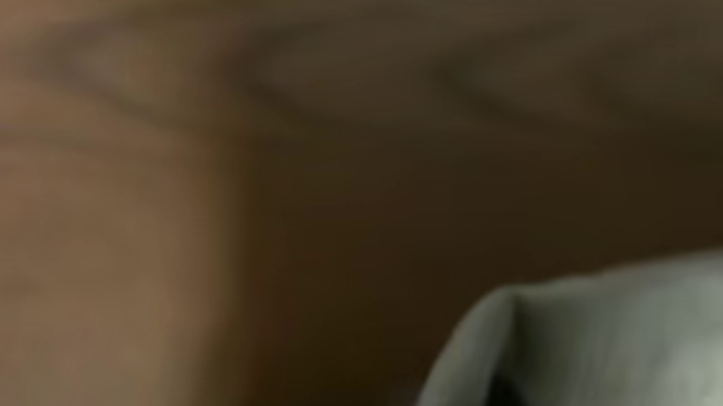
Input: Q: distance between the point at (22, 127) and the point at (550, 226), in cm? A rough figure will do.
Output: ~26 cm
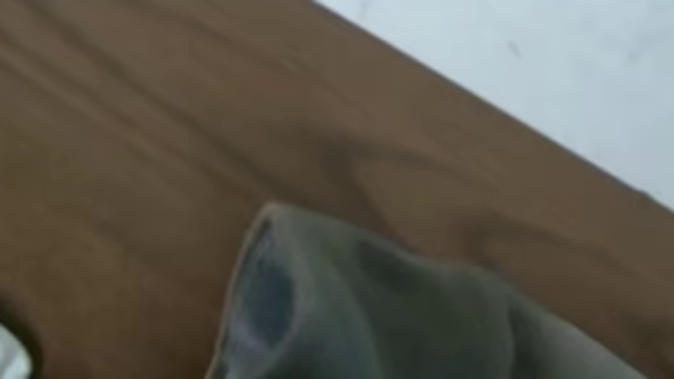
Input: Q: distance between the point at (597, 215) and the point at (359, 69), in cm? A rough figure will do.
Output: ~17 cm
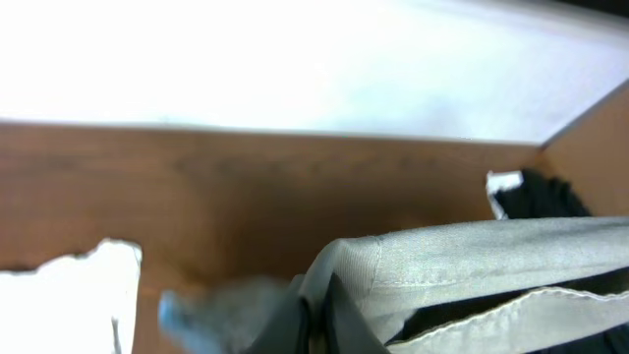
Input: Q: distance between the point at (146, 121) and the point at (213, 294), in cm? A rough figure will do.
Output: ~38 cm
